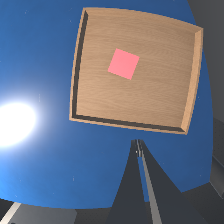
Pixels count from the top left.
Input: Which is closer to the camera if you compare pixel (x=145, y=115) and the block at (x=123, y=64)?
Output: The block at (x=123, y=64).
Input: Which is closer to the camera if you compare the tray at (x=153, y=78) and pixel (x=212, y=153)?
Output: The tray at (x=153, y=78).
Input: Which is closer to the camera if you compare pixel (x=141, y=78) and pixel (x=147, y=205)?
Output: Pixel (x=141, y=78).
Input: Which is closer to the camera if you compare pixel (x=101, y=67) and pixel (x=56, y=223)?
Output: Pixel (x=101, y=67).
Input: Quick one: depth of pixel (x=187, y=189) in centimeters?
Output: Approximately 32.9cm.
Input: how far is it the tray at (x=153, y=78) to the block at (x=123, y=64)
I need it in centimeters.
Output: Approximately 7.7cm.
